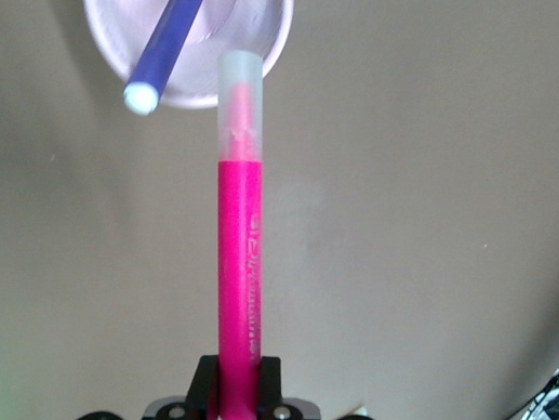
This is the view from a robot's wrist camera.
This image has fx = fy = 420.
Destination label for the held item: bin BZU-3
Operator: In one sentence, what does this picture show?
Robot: A robot's gripper holds a bright pink pen upright in view, near a pale round container with a blue pen-like object in it.
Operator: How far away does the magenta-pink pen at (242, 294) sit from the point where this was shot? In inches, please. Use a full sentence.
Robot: Along the camera's viewing axis, the magenta-pink pen at (242, 294) is 5.3 in out.
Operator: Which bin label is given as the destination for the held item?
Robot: The destination is bin BZU-3.
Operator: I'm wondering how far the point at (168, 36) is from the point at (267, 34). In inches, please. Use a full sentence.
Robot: Between the point at (267, 34) and the point at (168, 36), the distance is 2.0 in.
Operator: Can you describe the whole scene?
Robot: A black gripper at the bottom of the view is holding a bright pink pen with a translucent cap. Beyond it, at the top, is a round whitish container with a blue, pen-like object sticking out. The background is a plain greyish surface, with a small cluttered patch in the bottom right corner.
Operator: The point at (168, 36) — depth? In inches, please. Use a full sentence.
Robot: The distance between the lens and the point at (168, 36) is 7.8 in.
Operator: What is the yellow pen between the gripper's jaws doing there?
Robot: It's pink, not yellow; it's being gripped.
